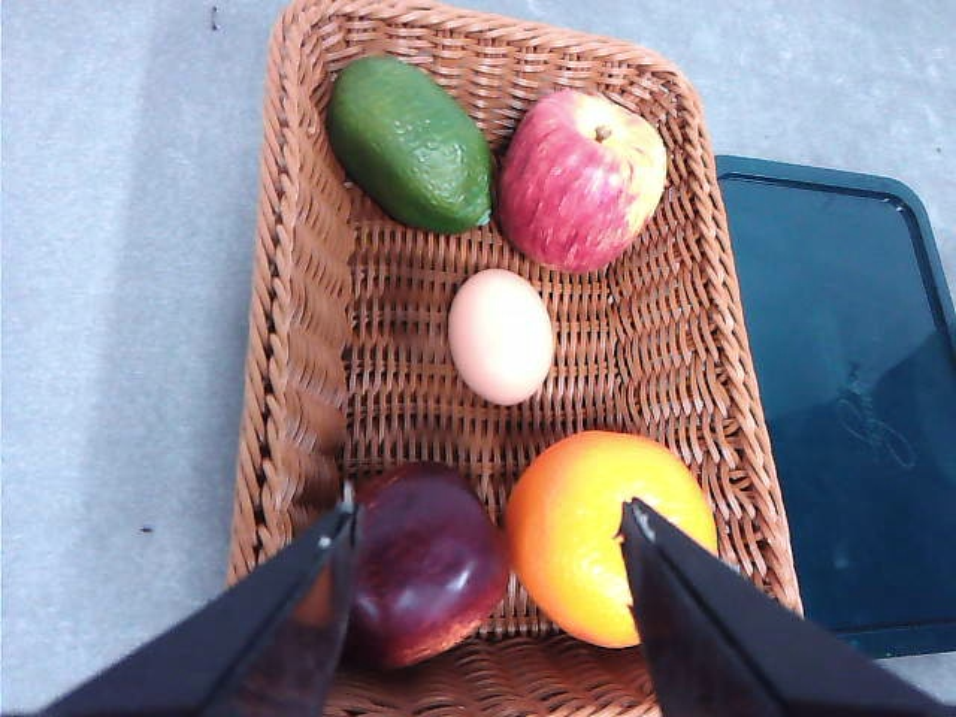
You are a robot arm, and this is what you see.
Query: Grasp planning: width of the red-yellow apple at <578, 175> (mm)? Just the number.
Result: 70
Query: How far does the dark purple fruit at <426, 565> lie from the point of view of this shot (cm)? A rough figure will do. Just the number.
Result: 21
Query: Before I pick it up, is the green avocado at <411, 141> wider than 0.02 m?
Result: yes
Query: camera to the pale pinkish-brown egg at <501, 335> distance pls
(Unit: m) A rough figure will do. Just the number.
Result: 0.27
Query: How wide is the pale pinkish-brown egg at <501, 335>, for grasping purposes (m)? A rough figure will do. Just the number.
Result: 0.04
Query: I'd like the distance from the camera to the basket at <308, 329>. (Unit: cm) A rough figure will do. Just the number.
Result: 26
